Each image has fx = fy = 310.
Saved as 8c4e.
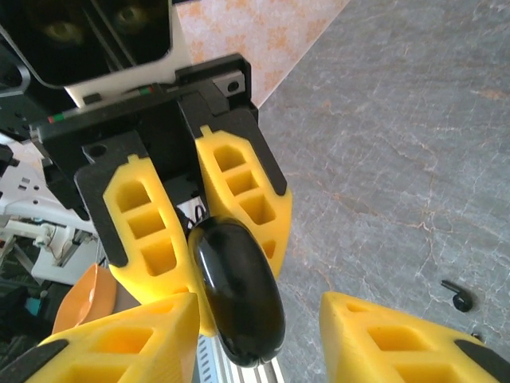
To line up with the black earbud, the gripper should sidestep right.
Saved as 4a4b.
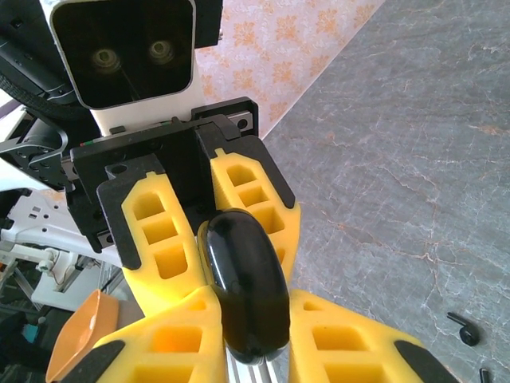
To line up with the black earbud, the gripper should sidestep right.
